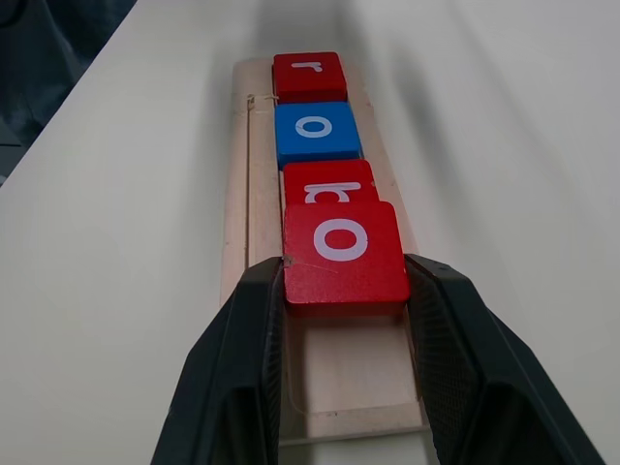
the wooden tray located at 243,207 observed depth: 0.127m
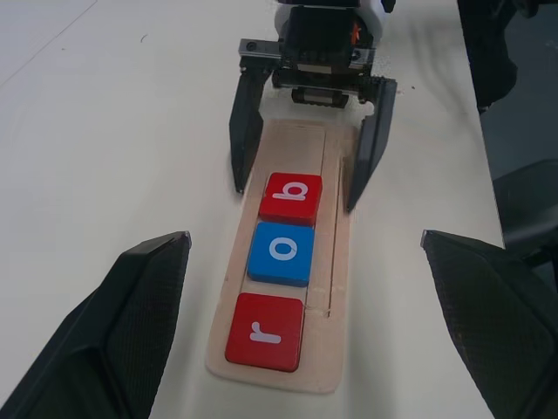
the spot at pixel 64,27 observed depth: 0.333m
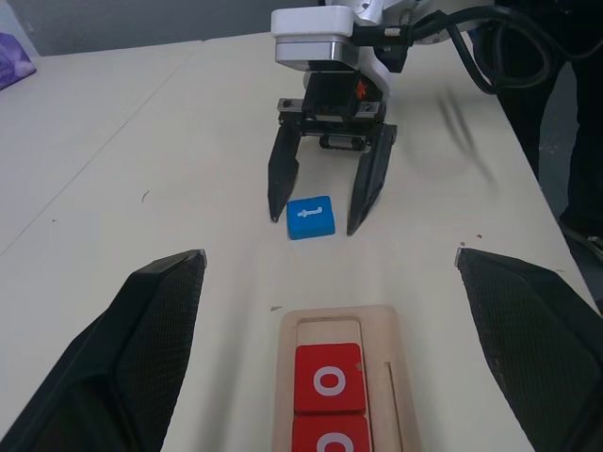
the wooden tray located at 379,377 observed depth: 0.175m
